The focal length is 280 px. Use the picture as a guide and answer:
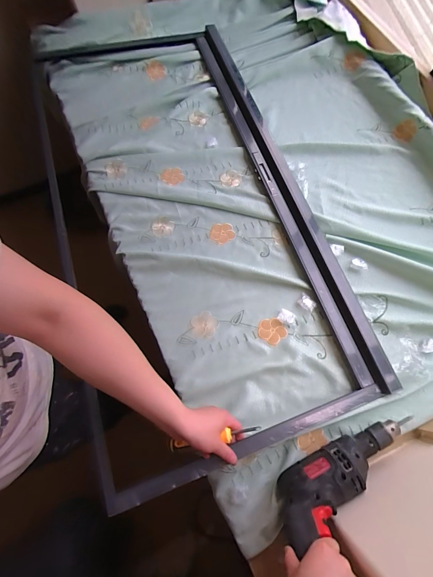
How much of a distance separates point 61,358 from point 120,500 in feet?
0.86

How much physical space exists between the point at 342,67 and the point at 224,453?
111.8 centimetres

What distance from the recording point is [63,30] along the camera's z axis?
842 millimetres

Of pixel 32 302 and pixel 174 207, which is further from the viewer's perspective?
pixel 174 207

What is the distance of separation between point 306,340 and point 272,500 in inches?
12.33

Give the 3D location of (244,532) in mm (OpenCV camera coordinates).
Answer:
(52, 447, 510)

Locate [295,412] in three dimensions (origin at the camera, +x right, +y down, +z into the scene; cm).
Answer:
(16.3, 25.6, 57.6)

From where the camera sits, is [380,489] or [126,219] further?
[126,219]

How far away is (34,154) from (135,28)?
0.77 meters

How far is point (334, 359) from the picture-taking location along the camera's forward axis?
607mm

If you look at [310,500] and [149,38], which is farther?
[149,38]

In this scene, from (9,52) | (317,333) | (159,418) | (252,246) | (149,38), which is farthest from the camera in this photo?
(9,52)

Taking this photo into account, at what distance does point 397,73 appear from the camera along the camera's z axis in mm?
840

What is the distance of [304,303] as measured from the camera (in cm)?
63.9

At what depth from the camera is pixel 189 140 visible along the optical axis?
0.79 meters

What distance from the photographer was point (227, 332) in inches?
24.72

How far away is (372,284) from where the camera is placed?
65.9 centimetres

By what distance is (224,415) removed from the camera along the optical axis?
0.49 metres

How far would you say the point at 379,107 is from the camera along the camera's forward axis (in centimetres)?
80.9

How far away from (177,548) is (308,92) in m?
1.74

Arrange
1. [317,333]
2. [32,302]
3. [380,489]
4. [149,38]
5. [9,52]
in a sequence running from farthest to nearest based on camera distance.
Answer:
[9,52], [149,38], [317,333], [380,489], [32,302]

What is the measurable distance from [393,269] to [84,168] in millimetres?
830

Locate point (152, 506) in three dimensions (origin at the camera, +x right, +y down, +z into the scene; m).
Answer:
(-0.292, 0.992, 1.269)
